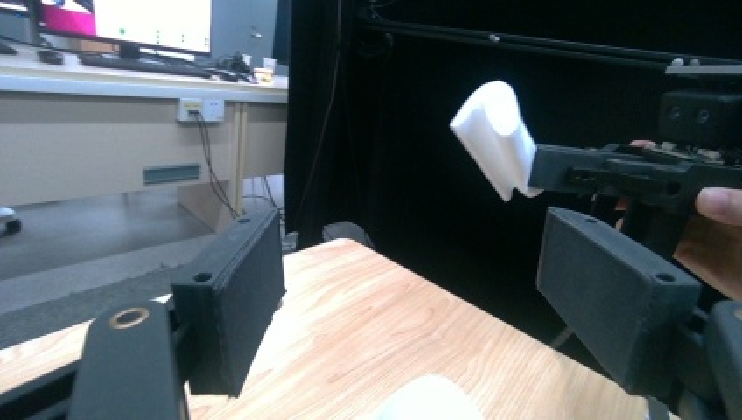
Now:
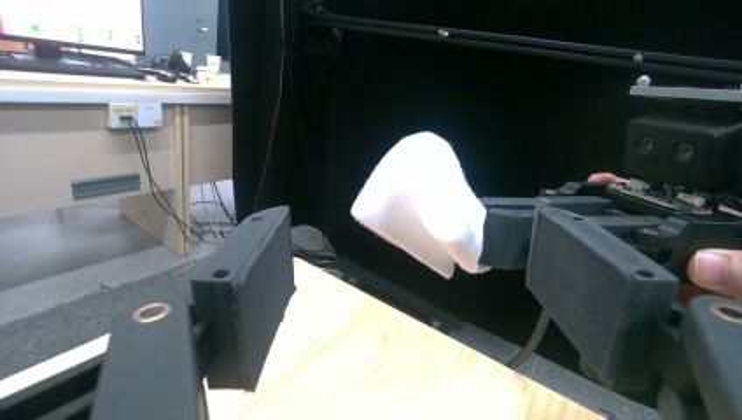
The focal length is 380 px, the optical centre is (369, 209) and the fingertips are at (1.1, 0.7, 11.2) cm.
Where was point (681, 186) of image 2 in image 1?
[700, 144]
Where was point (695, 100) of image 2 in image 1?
[714, 75]
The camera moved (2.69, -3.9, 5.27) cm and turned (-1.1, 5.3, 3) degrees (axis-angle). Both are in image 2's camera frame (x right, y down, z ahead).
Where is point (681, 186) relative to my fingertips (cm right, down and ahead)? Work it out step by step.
Match in image 1: (700, 144)
Lens distortion: small
With the camera's turn undone = (700, 144) rotated by (1.1, -5.3, -3) degrees = (640, 126)
Disparity in y = 126 - 186 = -60 px
Pixels from centre = 126 - 209 = -83 px
Depth = (focal length * move down - pixels from centre * move ahead) / disparity = (380 * (-3.9) - (-83) * 5.27) / (-60) = (-1482 - (-437.41)) / (-60) = -1044.59 / (-60) = 17.4 cm
Right of the camera ≈ 14.5 cm
Down from the camera ≈ -1.1 cm
Offset = (right, down, depth) - fingertips = (14.5, -1.1, 17.4) - (1.1, 0.7, 11.2) = (13.4, -1.8, 6.2) cm
Between the fingers? no
